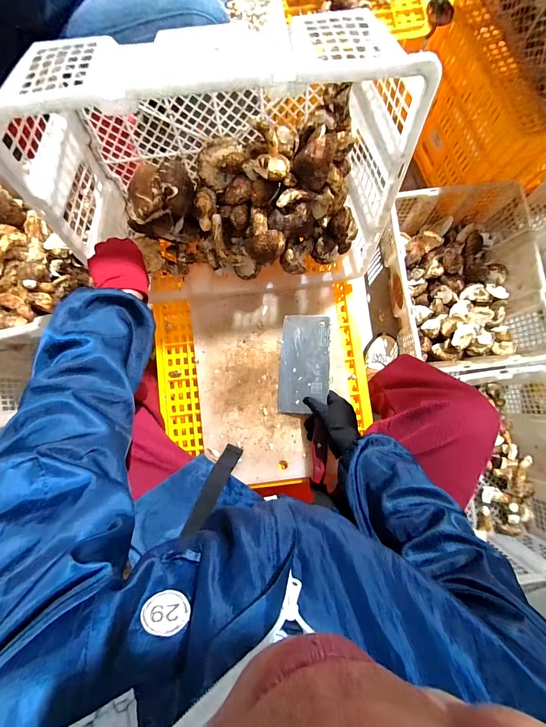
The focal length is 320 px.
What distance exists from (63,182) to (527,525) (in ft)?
3.987

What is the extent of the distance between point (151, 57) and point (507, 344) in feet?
3.079

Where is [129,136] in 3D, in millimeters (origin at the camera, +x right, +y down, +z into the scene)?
(-218, -345, 485)

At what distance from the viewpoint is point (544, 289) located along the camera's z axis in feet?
2.479

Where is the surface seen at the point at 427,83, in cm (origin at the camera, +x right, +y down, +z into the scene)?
(15.6, -28.3, 32.1)

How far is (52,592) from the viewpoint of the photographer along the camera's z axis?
0.628ft

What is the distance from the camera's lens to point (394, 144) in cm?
39.4

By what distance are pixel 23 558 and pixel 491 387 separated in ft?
3.275

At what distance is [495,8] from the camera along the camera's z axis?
2.211ft

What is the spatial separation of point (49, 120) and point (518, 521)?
4.006 feet

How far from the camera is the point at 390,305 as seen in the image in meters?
0.937

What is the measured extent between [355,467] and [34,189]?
0.558 meters

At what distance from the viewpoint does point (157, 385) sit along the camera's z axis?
632 mm

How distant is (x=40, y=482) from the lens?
0.847 feet

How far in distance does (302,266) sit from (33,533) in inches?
20.12

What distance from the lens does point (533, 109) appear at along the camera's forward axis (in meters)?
0.658

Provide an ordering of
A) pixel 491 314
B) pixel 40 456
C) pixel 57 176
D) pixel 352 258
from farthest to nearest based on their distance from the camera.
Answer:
pixel 491 314, pixel 352 258, pixel 57 176, pixel 40 456

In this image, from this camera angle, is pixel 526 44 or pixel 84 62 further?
pixel 526 44

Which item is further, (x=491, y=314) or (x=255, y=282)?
(x=491, y=314)

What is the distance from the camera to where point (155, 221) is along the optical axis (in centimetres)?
55.5

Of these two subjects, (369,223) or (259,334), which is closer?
(369,223)

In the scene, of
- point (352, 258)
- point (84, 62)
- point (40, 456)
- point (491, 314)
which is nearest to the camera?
point (40, 456)

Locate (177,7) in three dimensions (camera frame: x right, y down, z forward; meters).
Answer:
(-0.146, -0.548, 0.491)
